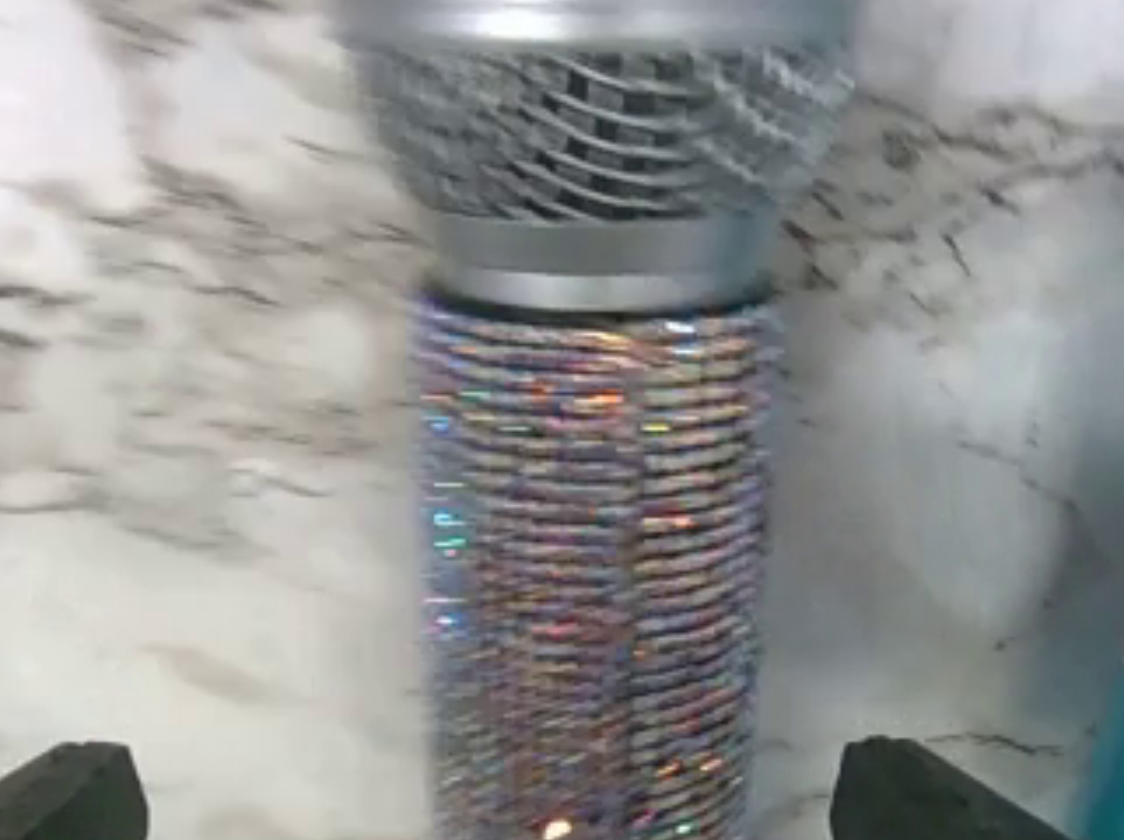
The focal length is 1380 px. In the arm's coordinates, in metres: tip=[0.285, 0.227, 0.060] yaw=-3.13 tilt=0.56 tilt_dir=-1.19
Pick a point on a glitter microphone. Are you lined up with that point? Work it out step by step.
Glitter microphone: at (597, 8)
Going straight down, the gripper lands at: (485, 773)
Offset right in the picture ~ 0.014 m
Offset up in the picture ~ 0.076 m
Picture right, in the arm's axes = (cos(yaw), sin(yaw)) = (cos(-3.13), sin(-3.13)) = (-1.000, -0.012)
Picture up, in the arm's axes = (-sin(yaw), cos(yaw)) = (0.012, -1.000)
Move = offset right * picture right + offset up * picture up = 0.014 * (-1.000, -0.012) + 0.076 * (0.012, -1.000) = (-0.013, -0.076) m
New position = tip + move = (0.285, 0.227) + (-0.013, -0.076) = (0.272, 0.151) m
Distance to move = sqrt((-0.013)**2 + (-0.076)**2) = 0.077 m
Lined up (within 0.02 m)? 0.077 >= 0.02, so no
